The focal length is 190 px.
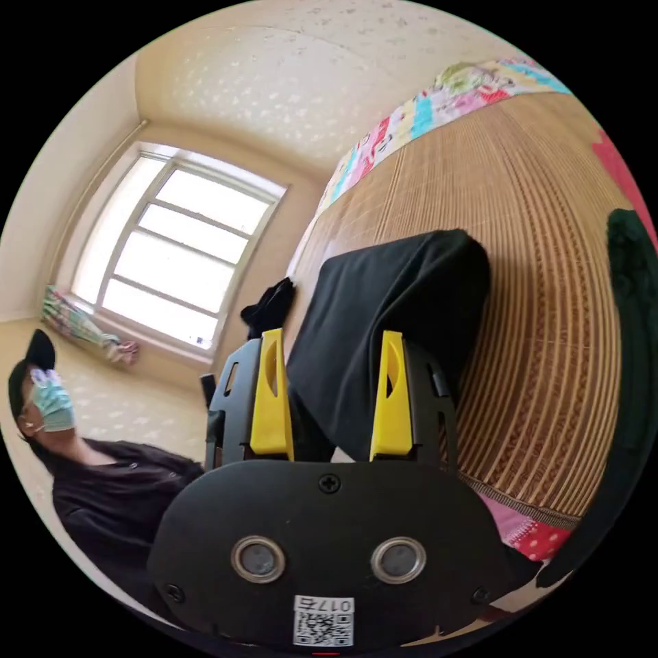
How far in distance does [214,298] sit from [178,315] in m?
0.338

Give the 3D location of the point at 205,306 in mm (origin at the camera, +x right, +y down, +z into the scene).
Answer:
(-1025, -254, 1378)

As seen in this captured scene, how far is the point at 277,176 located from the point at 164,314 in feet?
4.802

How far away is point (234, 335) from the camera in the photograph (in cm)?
136.5

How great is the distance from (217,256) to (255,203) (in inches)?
23.06

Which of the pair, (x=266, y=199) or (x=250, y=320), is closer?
(x=250, y=320)

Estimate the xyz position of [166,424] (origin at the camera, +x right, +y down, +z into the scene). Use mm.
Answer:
(-980, 519, 828)

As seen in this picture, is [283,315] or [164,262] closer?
[283,315]

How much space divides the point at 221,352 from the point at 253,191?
1401 millimetres

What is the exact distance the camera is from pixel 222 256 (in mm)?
1368

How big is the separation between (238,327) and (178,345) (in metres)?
0.552

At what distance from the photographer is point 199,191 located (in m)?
1.148

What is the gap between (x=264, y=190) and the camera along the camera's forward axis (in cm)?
134.0

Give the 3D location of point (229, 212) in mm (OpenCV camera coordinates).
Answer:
(-860, -1071, 1319)

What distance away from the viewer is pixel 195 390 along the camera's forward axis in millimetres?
1304

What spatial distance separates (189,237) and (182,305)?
571 millimetres

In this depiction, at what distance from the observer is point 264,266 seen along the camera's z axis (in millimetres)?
1352

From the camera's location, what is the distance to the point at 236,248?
55.23 inches

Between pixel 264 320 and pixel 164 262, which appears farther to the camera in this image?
pixel 164 262

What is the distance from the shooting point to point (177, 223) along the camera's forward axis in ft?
3.717

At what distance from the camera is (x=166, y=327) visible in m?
1.238
